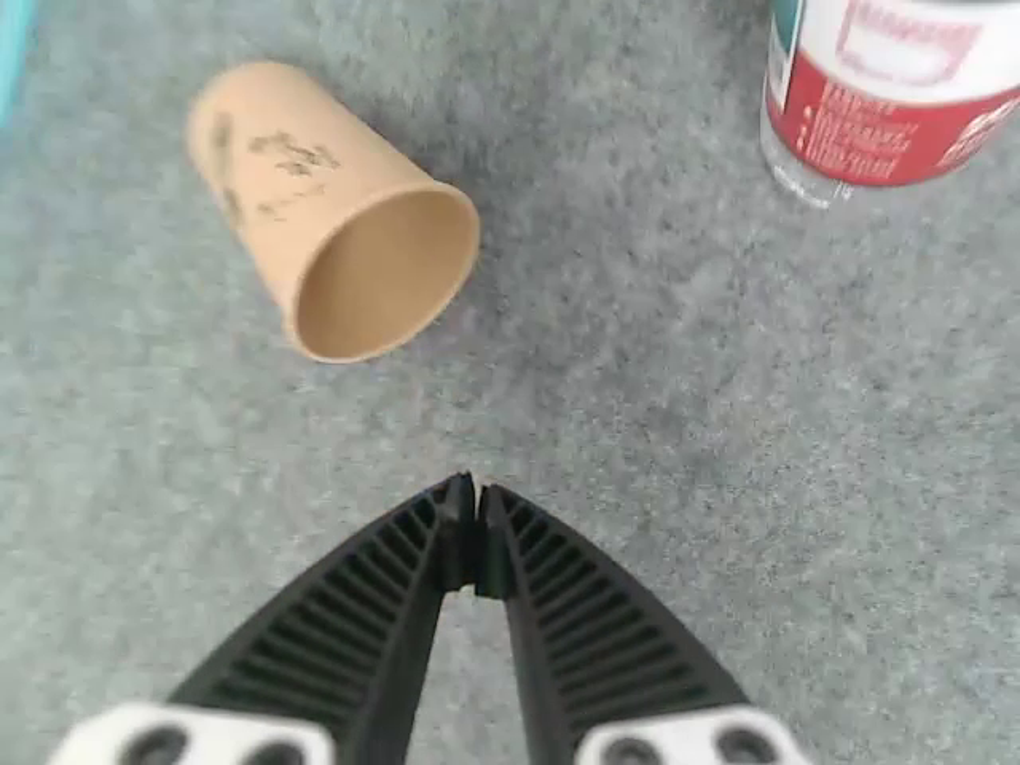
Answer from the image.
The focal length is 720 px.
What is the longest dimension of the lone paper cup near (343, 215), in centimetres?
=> 11.2 cm
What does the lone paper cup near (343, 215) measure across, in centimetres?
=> 6.0 cm
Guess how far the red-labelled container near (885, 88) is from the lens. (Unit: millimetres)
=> 152 mm
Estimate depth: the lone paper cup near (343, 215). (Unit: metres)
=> 0.204 m
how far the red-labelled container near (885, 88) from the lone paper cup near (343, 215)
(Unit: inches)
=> 5.4 in
